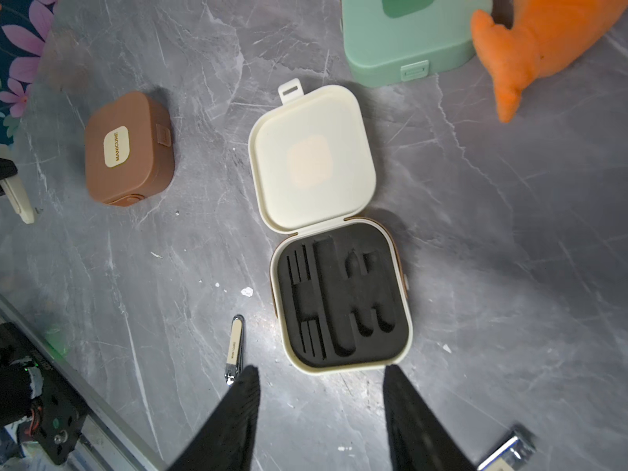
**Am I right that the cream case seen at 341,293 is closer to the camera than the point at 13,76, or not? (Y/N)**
Y.

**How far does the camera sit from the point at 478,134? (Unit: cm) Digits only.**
20.3

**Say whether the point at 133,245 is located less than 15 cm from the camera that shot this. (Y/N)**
N.

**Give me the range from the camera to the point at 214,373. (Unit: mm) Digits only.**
261

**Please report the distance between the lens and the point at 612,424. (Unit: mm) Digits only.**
172

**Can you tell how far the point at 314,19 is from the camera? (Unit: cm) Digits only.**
25.3

